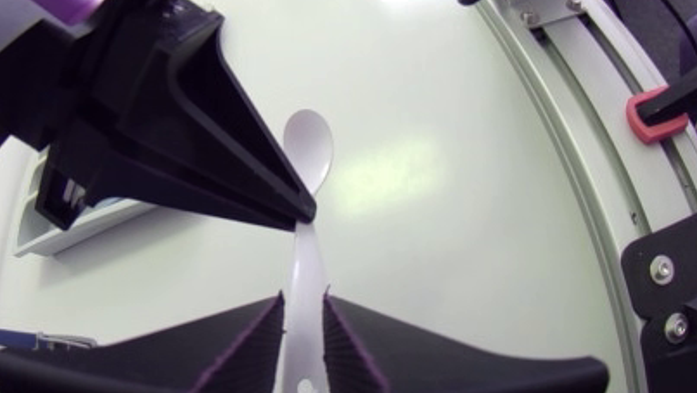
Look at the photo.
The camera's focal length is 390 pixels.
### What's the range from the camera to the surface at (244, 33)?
43.8 centimetres

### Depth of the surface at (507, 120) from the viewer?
26.0 centimetres

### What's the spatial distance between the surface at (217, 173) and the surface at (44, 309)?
50.8 centimetres

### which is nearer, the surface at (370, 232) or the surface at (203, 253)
the surface at (370, 232)

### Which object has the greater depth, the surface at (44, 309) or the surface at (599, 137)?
the surface at (44, 309)

